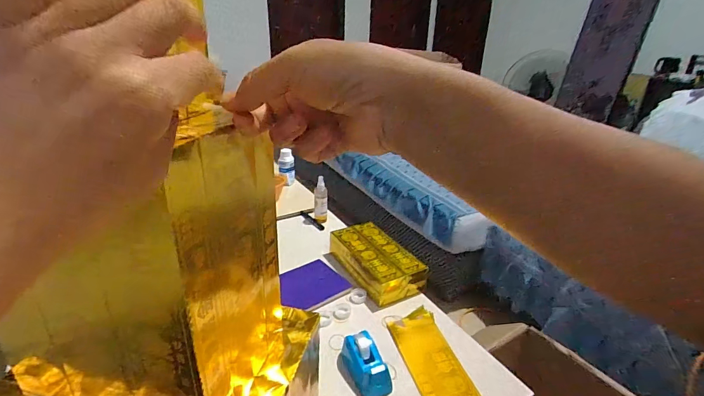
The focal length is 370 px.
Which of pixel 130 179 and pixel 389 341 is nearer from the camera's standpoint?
pixel 130 179

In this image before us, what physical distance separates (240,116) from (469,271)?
4.767 ft

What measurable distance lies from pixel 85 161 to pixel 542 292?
52.16 inches

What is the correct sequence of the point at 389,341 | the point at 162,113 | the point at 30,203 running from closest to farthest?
the point at 30,203 → the point at 162,113 → the point at 389,341

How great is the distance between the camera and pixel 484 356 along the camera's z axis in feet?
2.447

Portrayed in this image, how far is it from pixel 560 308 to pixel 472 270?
40.2 centimetres

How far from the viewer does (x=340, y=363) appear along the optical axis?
68.9 centimetres

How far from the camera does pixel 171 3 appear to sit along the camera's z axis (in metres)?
0.166

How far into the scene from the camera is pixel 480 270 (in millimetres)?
1480

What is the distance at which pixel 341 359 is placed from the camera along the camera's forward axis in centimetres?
69.5

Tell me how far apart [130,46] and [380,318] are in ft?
2.462

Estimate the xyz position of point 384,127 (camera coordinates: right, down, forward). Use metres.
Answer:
(0.019, -0.040, 0.212)

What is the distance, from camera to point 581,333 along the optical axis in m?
1.092

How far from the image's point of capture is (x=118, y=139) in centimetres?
15.1

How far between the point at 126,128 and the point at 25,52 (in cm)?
4.3

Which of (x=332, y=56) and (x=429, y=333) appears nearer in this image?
(x=332, y=56)

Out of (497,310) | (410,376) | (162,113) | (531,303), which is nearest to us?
(162,113)

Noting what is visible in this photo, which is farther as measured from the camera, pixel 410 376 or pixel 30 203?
pixel 410 376

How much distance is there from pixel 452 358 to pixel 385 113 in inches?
25.34

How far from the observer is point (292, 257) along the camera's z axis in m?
1.235

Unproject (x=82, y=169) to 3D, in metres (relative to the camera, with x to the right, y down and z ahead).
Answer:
(-0.107, -0.011, 0.147)

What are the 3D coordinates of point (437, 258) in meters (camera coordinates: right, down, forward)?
(0.384, 0.271, 1.652)

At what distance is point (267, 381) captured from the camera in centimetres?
37.2
